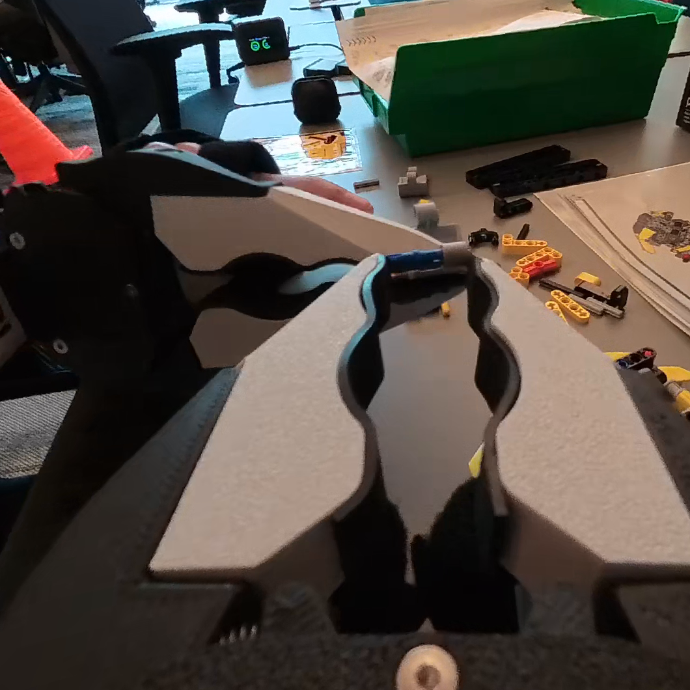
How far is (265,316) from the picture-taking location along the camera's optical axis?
18.8 centimetres

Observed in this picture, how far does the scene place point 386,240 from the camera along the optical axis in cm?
16.5

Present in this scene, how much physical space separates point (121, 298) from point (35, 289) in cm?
3.4

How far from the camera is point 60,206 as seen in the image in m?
0.190

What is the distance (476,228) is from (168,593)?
0.359 metres

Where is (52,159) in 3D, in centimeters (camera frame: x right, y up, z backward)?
(-117.3, 78.1, -239.6)

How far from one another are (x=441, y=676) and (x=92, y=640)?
0.124 ft

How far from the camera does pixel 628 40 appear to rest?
43.3cm

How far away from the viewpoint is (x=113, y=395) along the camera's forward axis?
0.278m

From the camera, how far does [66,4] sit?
1145mm

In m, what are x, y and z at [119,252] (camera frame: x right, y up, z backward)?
(-0.073, 0.032, -0.191)

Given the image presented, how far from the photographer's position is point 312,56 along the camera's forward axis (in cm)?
84.8

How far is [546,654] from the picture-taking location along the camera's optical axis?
1.97 inches

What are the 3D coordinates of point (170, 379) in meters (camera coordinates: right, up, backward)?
(-0.062, -0.012, -0.214)

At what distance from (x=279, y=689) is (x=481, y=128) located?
51.4 cm

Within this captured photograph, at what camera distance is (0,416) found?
1406 mm
